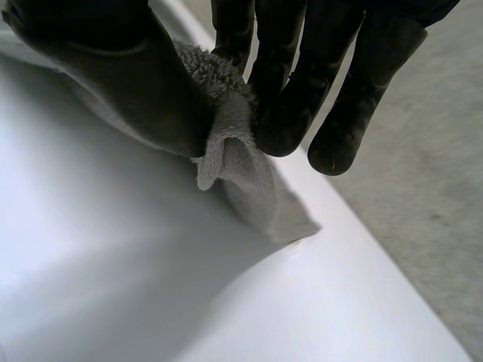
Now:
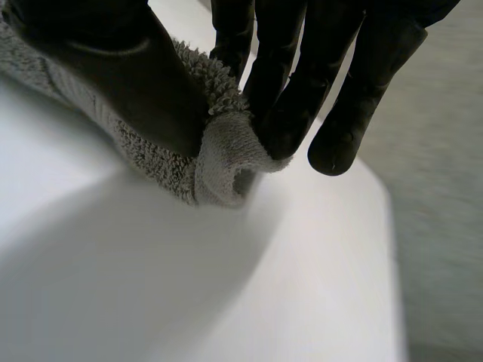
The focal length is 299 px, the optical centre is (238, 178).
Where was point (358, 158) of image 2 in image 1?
[448, 332]
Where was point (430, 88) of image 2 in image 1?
out of view
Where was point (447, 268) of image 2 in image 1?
out of view
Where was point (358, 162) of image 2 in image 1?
[448, 339]
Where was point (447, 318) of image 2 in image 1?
out of view
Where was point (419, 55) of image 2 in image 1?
out of view
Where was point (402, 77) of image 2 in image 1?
out of view
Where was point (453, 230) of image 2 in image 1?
out of view
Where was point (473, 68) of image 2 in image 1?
out of view
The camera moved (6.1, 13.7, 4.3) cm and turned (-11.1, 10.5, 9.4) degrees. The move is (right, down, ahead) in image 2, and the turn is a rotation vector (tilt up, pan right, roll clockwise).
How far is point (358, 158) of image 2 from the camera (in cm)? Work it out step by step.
Same point in image 1: (448, 332)
Lens distortion: small
With the camera's turn undone = (448, 332) rotated by (11.1, -10.5, -9.4) degrees = (379, 228)
Parallax in y = 228 - 158 = 70 px
Pixels from centre = 228 - 178 = 50 px
Depth = (focal length × move down - pixels from centre × move ahead) / parallax = (299 × 13.7 - 50 × 4.3) / 70 = (4096.3 - 215) / 70 = 3881.3 / 70 = 55.4 cm
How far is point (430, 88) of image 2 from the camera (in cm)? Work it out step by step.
Same point in image 1: out of view, so can't triangulate
Depth ≈ 47.2 cm
